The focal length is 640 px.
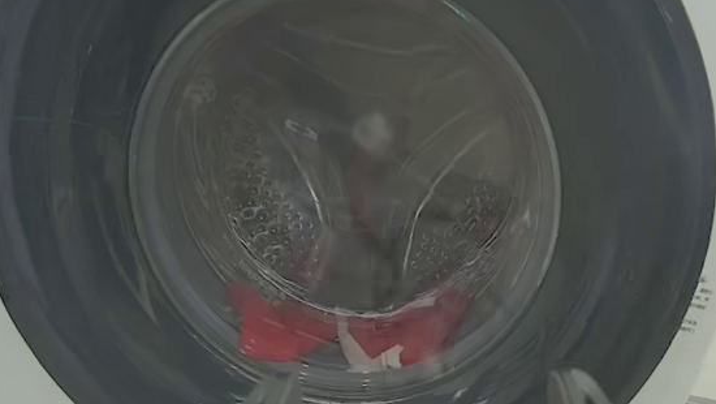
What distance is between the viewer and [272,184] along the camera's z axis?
0.500m

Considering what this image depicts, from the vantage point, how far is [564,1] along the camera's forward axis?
1.262 feet

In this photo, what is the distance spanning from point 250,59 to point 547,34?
197 millimetres

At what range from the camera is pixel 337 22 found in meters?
0.445

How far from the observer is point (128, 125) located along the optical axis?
44.4cm

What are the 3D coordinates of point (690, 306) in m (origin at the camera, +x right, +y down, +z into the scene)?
(0.242, 0.074, 0.439)

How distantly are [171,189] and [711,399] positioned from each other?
1.087 meters

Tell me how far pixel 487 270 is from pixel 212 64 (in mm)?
241

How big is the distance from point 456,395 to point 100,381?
0.252 metres

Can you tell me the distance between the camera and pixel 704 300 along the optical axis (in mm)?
438

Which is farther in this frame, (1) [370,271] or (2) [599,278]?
(1) [370,271]

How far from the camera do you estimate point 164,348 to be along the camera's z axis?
0.453m

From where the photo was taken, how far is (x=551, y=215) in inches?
17.41

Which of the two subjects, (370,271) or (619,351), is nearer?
(619,351)

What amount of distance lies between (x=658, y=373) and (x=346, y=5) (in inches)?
13.58

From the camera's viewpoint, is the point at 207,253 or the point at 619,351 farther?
the point at 207,253

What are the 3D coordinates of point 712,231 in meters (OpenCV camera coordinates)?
(0.248, 0.019, 0.428)

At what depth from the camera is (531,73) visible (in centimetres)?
40.8

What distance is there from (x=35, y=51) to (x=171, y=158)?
0.339 feet

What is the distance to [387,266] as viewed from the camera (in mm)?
507

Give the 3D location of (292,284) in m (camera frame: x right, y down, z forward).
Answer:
(-0.052, 0.067, 0.516)
